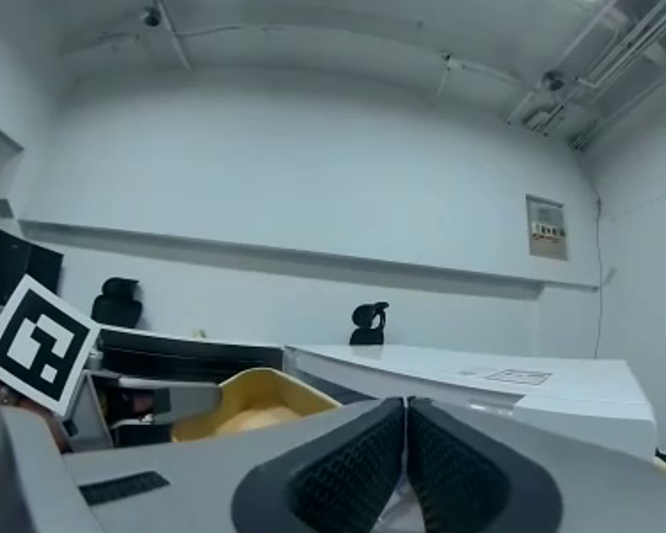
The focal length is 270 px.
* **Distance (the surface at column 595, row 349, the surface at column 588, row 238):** 1.12 metres
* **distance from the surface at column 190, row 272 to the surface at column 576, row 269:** 3.24 metres
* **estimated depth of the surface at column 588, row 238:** 1.82 metres
